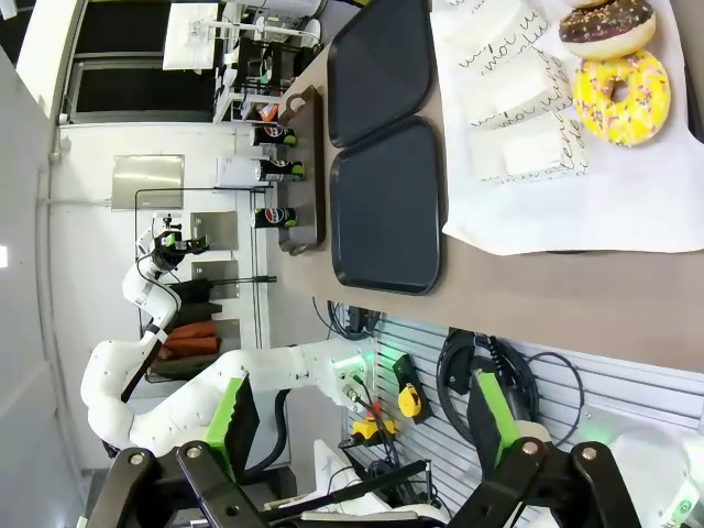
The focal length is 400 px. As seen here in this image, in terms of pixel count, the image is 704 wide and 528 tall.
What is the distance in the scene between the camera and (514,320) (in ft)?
1.428

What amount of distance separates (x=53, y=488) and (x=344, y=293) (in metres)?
4.364

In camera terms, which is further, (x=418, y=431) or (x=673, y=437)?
(x=418, y=431)

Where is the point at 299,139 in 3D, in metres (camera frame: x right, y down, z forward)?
(-0.138, -0.345, 0.989)

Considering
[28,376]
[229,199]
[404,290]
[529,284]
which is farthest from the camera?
[229,199]

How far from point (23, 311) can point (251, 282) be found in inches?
110.94

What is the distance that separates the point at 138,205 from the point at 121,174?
39.2 cm

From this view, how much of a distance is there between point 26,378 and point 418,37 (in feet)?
13.334

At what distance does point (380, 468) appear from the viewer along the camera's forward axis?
0.912m

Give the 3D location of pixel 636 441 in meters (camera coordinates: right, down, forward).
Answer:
(0.368, 0.221, 0.389)

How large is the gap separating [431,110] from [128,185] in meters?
4.164

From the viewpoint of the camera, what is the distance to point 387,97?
628 millimetres

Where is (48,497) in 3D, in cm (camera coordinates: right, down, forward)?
(-309.5, 230.0, 269.6)

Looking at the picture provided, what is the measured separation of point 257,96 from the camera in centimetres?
310.1

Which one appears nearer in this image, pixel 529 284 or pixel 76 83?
pixel 529 284

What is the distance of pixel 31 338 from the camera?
2.910 metres

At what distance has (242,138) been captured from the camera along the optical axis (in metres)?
4.360

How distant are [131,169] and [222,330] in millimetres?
2273

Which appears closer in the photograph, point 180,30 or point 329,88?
point 329,88

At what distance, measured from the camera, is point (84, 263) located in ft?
11.899

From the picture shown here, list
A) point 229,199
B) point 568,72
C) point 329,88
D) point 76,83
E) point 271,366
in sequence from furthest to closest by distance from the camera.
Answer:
point 229,199 > point 76,83 > point 271,366 > point 329,88 > point 568,72

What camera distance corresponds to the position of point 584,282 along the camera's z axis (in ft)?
1.145

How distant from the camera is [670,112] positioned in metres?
0.238
